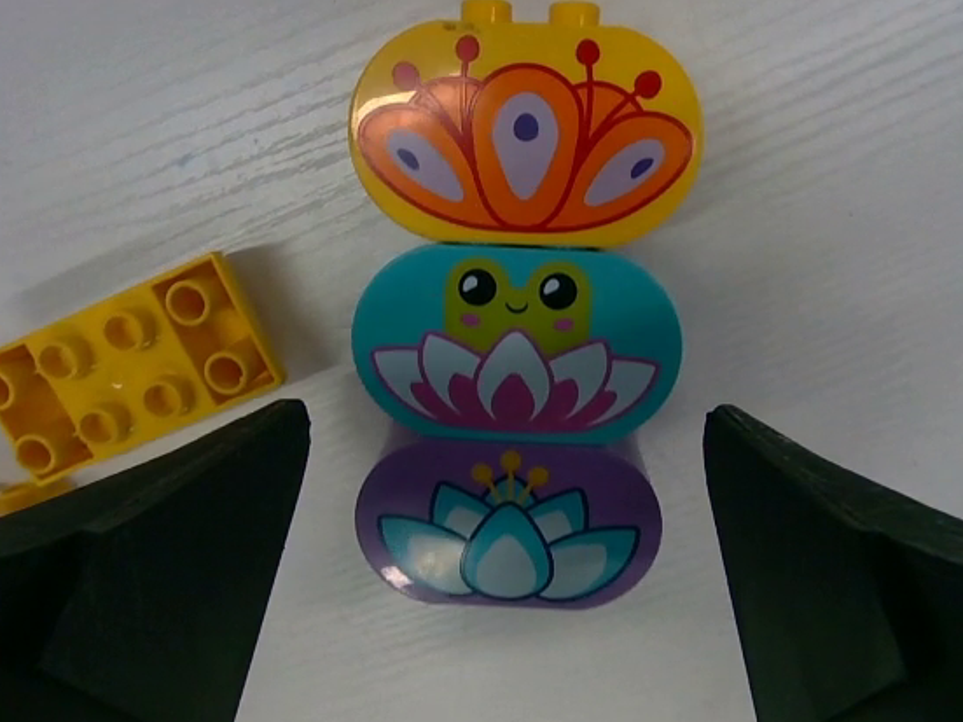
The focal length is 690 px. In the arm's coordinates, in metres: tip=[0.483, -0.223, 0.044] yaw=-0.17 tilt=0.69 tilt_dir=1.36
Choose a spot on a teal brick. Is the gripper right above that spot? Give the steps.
Teal brick: at (516, 347)
Spot straight below the gripper: (500, 417)
Gap right in the image ≈ 0.003 m
Gap up in the image ≈ 0.019 m
Image right, in the arm's axes = (cos(yaw), sin(yaw)) = (cos(-0.17), sin(-0.17)) = (0.986, -0.169)
Image up, in the arm's axes = (-sin(yaw), cos(yaw)) = (0.169, 0.986)
Move = gap right * image right + gap up * image up = 0.003 * (0.986, -0.169) + 0.019 * (0.169, 0.986) = (0.006, 0.018) m
Goal = tip + move = (0.483, -0.223) + (0.006, 0.018) = (0.489, -0.205) m
Length of the move = sqrt(0.006^2 + 0.018^2) = 0.019 m
Lined up (within 0.02 m)? 0.019 < 0.02, so yes
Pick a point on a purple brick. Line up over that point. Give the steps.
Purple brick: at (507, 530)
Spot straight below the gripper: (500, 417)
Gap right in the image ≈ 0.001 m
Gap up in the image ≈ -0.020 m
Image right, in the arm's axes = (cos(yaw), sin(yaw)) = (cos(-0.17), sin(-0.17)) = (0.986, -0.169)
Image up, in the arm's axes = (-sin(yaw), cos(yaw)) = (0.169, 0.986)
Move = gap right * image right + gap up * image up = 0.001 * (0.986, -0.169) + (-0.020) * (0.169, 0.986) = (-0.002, -0.020) m
Goal = tip + move = (0.483, -0.223) + (-0.002, -0.020) = (0.481, -0.243) m
Length of the move = sqrt((-0.002)^2 + (-0.020)^2) = 0.02010 m
Lined up to begin with (within 0.02 m)? 0.02010 >= 0.02, so no
